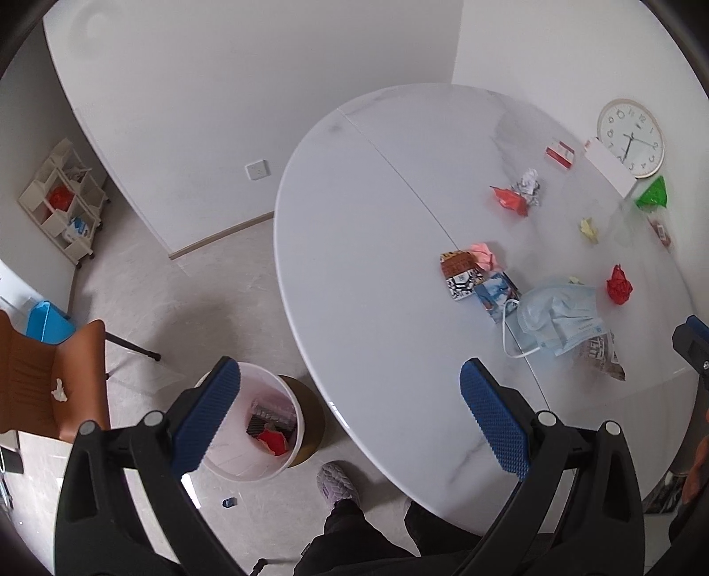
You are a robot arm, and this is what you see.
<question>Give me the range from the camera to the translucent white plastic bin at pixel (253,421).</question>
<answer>The depth is 64.8 cm.</answer>
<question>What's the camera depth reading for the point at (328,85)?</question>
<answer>The point at (328,85) sits about 90.3 cm away.</answer>
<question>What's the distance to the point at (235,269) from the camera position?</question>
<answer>127.2 cm, roughly.</answer>
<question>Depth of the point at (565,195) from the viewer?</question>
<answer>Depth: 43.7 cm.</answer>
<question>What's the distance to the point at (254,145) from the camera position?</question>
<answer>Roughly 102.1 cm.</answer>
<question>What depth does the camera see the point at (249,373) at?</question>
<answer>Close to 55.6 cm.</answer>
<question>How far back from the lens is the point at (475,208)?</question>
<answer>It's 40.5 cm away.</answer>
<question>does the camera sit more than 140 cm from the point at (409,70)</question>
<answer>no</answer>
